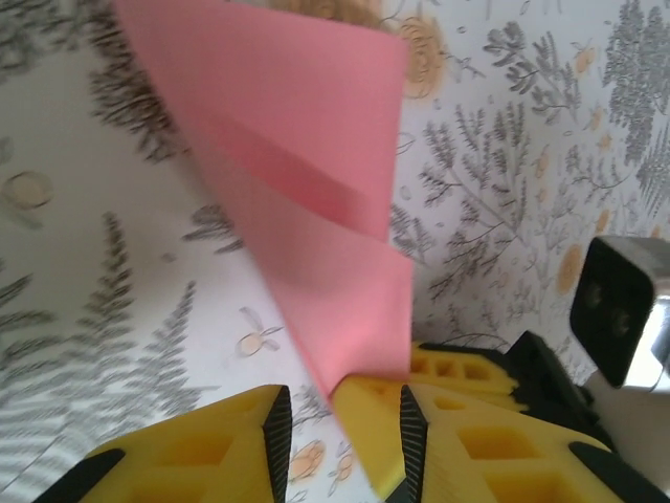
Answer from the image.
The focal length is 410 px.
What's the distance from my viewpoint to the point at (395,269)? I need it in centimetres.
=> 13.7 centimetres.
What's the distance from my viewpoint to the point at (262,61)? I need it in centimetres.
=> 10.6 centimetres.
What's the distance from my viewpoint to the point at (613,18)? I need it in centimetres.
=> 23.8 centimetres.
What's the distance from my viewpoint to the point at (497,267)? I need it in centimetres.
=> 22.6 centimetres.
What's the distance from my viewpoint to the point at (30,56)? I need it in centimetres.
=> 8.0 centimetres.
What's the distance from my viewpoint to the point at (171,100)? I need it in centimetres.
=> 9.8 centimetres.
